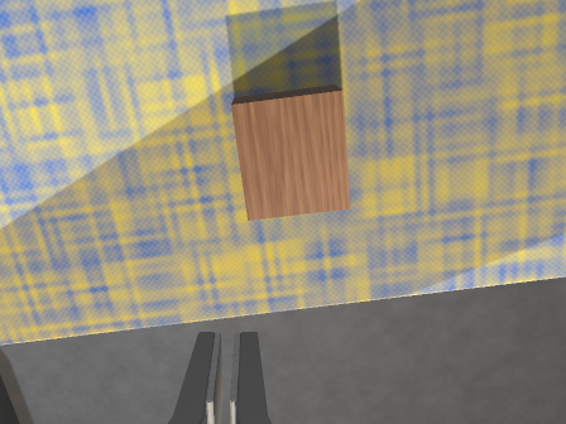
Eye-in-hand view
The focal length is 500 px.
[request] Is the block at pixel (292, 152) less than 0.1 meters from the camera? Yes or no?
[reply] No.
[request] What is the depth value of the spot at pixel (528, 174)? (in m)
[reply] About 0.213 meters from the camera.
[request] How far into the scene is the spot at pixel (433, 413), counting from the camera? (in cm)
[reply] Around 139.8 centimeters.
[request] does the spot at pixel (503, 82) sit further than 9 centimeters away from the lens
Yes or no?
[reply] Yes.
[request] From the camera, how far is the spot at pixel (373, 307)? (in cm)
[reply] It's 127.5 centimeters away.
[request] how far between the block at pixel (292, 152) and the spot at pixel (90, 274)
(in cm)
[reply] Approximately 11.0 centimeters.
